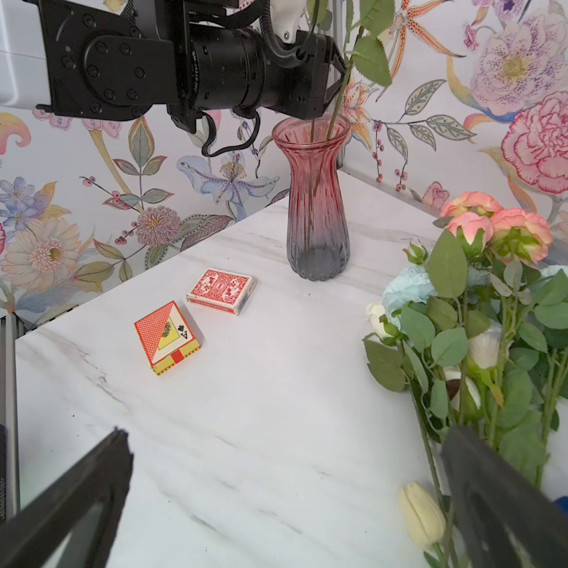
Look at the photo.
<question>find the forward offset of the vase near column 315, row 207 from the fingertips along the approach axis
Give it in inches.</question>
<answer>14.4 in</answer>
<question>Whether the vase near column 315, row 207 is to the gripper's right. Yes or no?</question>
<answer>yes</answer>
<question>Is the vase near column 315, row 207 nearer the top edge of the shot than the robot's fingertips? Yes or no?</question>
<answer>yes</answer>
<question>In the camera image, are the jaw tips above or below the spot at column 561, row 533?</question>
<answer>above</answer>
